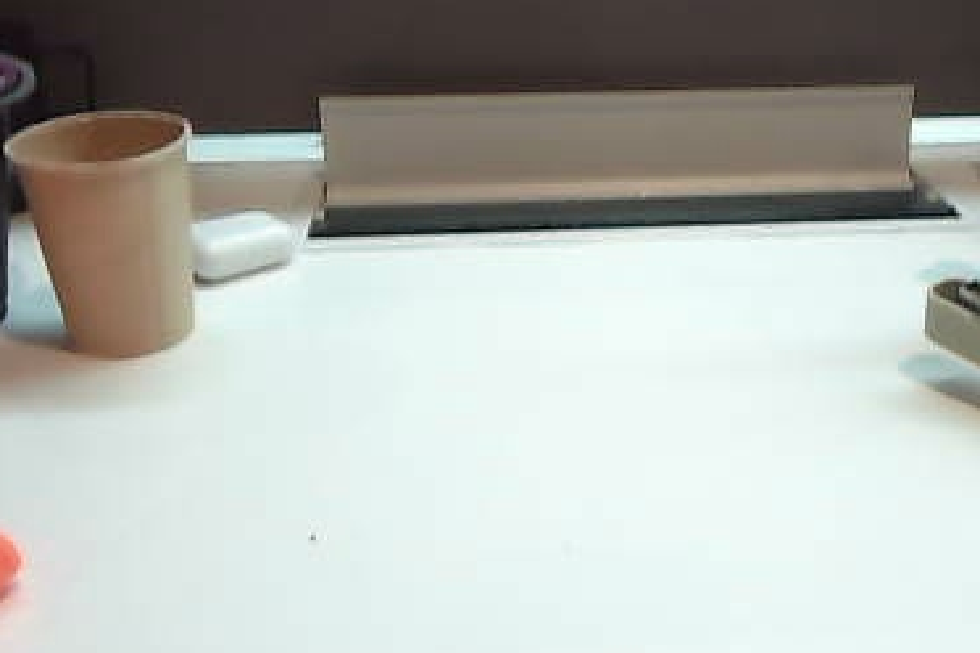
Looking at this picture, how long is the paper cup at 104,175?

10.8cm.

